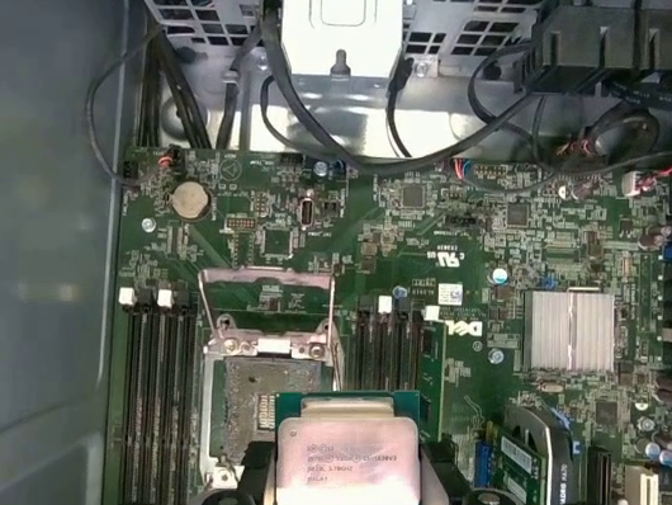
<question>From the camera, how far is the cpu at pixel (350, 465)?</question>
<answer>around 151 mm</answer>
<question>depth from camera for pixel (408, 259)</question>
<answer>around 279 mm</answer>
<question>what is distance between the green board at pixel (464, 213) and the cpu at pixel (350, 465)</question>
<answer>around 170 mm</answer>
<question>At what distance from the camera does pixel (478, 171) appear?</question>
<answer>around 283 mm</answer>
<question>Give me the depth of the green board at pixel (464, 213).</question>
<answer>around 281 mm</answer>
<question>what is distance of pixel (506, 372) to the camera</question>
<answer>around 275 mm</answer>
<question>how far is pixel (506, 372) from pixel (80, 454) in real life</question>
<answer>around 228 mm</answer>
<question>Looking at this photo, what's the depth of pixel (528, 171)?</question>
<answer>around 284 mm</answer>
